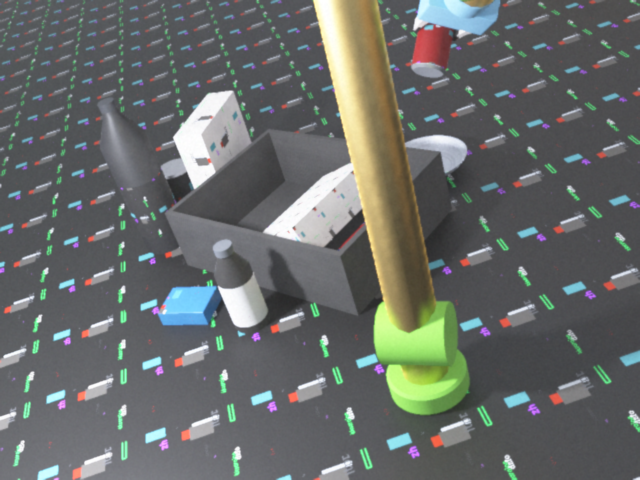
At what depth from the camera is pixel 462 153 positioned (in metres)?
1.527

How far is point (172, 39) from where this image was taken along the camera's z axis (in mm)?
2614

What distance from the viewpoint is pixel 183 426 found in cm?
115.7

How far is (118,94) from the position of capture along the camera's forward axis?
2.331 m

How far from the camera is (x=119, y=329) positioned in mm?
1390

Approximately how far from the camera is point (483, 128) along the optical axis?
1.627 meters

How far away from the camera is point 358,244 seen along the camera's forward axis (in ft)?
4.004

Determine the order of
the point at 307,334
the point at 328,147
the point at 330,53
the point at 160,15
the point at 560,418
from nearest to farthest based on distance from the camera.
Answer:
the point at 330,53
the point at 560,418
the point at 307,334
the point at 328,147
the point at 160,15

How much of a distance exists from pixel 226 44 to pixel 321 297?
137.3 cm

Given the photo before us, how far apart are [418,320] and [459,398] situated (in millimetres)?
138

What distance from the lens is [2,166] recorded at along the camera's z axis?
2118 millimetres

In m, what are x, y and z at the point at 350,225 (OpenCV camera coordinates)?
(0.056, -0.026, 1.461)

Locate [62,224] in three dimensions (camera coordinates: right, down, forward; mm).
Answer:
(-568, -34, 1763)

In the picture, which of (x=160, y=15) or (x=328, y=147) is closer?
(x=328, y=147)

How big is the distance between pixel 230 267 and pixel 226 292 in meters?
0.045

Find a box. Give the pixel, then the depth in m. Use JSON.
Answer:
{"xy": [190, 306], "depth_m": 1.343}

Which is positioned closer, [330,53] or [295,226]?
[330,53]

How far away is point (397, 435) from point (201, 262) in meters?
0.568
